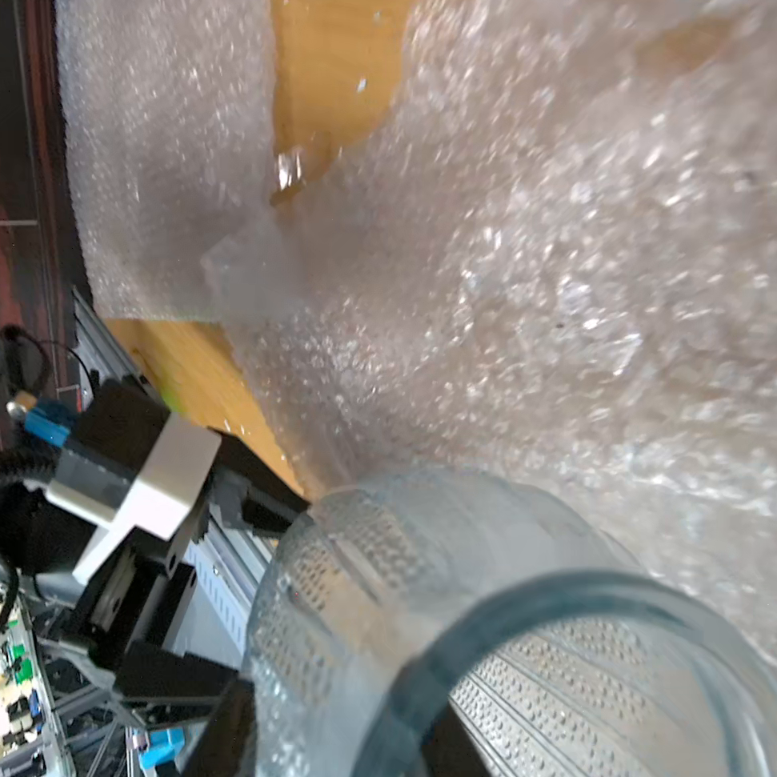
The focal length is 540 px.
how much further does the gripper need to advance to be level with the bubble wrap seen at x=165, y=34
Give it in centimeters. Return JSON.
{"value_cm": 36.2}
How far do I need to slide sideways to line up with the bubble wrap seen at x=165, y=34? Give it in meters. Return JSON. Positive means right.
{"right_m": -0.103}
